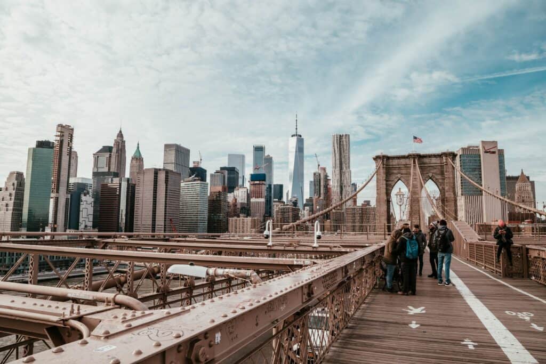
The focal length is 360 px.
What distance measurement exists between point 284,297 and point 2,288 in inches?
129

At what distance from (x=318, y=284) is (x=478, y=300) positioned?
21.0 feet

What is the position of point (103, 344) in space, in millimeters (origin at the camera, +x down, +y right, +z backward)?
(751, -785, -1665)

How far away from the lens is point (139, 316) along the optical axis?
2.15 metres

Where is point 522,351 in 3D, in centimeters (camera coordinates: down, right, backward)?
(223, 329, -474)

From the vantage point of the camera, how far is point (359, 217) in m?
70.7

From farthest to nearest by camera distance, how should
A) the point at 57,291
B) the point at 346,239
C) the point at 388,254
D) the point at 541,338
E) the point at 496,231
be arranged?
the point at 346,239, the point at 496,231, the point at 388,254, the point at 541,338, the point at 57,291

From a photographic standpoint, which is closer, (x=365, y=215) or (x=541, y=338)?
(x=541, y=338)

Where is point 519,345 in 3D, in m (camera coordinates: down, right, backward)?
(2.27, 3.41, -5.00)

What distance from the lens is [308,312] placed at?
386cm

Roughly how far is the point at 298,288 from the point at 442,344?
3.15m

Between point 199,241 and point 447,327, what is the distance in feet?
35.0

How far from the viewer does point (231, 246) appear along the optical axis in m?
11.3

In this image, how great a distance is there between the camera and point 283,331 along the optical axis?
3.29m

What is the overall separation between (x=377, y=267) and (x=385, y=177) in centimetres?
3901

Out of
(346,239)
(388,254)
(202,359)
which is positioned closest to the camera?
(202,359)

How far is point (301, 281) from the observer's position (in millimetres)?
3477

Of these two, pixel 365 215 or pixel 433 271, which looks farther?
pixel 365 215

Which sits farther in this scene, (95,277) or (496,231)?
(95,277)

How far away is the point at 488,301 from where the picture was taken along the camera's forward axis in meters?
8.24

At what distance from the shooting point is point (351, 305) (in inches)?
261

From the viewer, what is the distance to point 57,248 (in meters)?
8.82

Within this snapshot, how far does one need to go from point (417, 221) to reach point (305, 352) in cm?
4331
